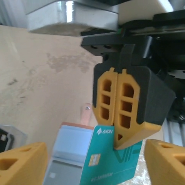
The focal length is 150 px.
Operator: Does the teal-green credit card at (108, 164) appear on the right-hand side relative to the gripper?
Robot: Yes
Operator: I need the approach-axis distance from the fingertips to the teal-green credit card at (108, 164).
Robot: Something like 15 millimetres.
